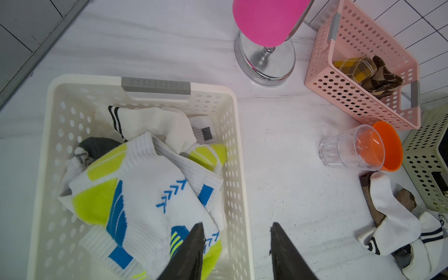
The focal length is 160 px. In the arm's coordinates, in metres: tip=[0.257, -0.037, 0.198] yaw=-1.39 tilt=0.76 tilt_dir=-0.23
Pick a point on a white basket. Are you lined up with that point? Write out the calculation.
White basket: at (59, 260)
Going straight down, the gripper lands at: (200, 202)
Gap right in the picture: about -0.134 m
Gap up in the picture: about -0.046 m
Picture right, in the arm's axes = (cos(yaw), sin(yaw)) = (cos(-1.39), sin(-1.39)) = (0.180, -0.984)
Picture up, in the arm's axes = (-sin(yaw), cos(yaw)) = (0.984, 0.180)
Move = gap right * picture right + gap up * picture up = -0.134 * (0.180, -0.984) + (-0.046) * (0.984, 0.180) = (-0.069, 0.124) m
Goal = tip + move = (0.257, -0.037) + (-0.069, 0.124) = (0.188, 0.087) m
Distance to move = sqrt((-0.069)^2 + 0.124^2) = 0.142 m
Lined up (within 0.02 m)? 0.142 >= 0.02, so no
